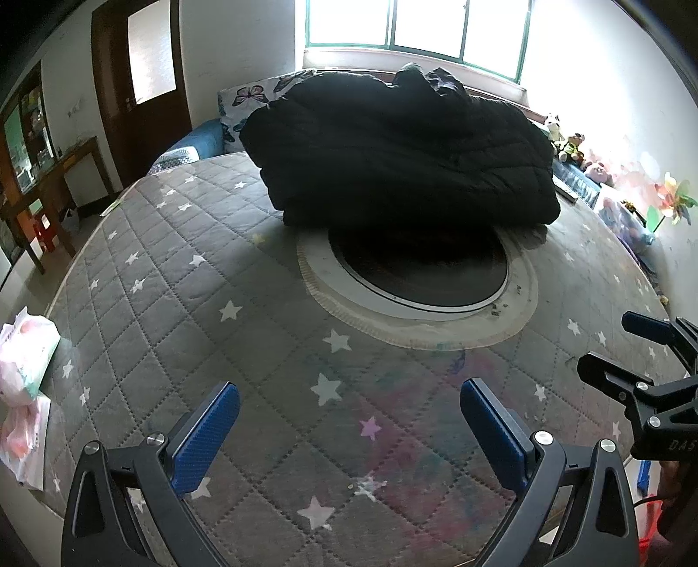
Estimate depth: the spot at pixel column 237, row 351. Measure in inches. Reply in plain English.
9.1 in, roughly.

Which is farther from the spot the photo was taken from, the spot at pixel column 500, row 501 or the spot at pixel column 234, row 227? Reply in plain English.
The spot at pixel column 234, row 227, by depth.

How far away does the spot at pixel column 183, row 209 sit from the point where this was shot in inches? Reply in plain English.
The spot at pixel column 183, row 209 sits about 15.2 in away.

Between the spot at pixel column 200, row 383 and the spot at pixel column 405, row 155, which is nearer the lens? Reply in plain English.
Looks like the spot at pixel column 200, row 383.

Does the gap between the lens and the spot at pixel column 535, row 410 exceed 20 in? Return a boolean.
False

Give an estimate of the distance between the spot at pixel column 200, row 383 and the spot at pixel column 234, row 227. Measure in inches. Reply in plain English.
About 9.0 in.

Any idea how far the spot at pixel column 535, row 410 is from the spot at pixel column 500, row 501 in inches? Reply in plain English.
It comes to 3.8 in.

